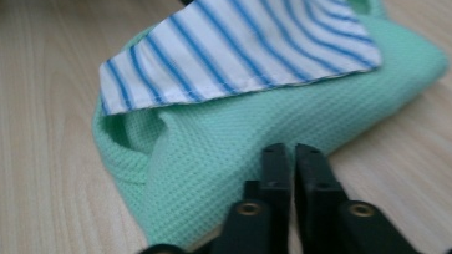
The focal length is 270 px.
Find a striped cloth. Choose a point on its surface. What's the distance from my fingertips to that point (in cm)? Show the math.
Where the fingertips would meet: pixel (283, 166), depth ≈ 11.2 cm
Striped cloth: pixel (238, 45), depth ≈ 11.3 cm
Ahead = object depth − fingertip depth = 11.3 − 11.2 = 0.1 cm
Right of the fingertips ≈ -1.9 cm
Down from the fingertips ≈ -5.0 cm
Straight-line distance = √(ahead² + right² + down²) = √(0.1² + (-1.9)² + (-5.0)²) = 5.3 cm
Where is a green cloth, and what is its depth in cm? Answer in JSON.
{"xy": [179, 150], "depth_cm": 9.0}
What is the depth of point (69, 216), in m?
0.135
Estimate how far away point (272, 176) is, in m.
0.077
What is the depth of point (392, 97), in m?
0.119
